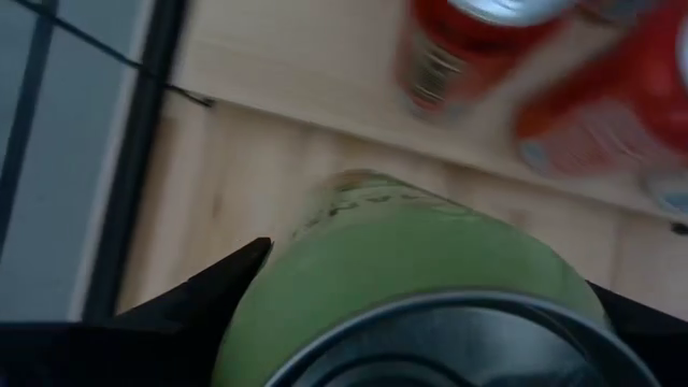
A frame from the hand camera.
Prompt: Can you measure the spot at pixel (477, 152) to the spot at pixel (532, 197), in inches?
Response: Just about 3.0in.

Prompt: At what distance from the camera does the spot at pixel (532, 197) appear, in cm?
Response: That's 27.5cm.

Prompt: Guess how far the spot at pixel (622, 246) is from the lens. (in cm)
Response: 26.8cm, roughly.

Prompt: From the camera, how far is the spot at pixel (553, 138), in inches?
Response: The depth is 7.4in.

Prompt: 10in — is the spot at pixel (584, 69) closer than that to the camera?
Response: Yes.

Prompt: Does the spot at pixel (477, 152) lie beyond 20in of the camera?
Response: No.

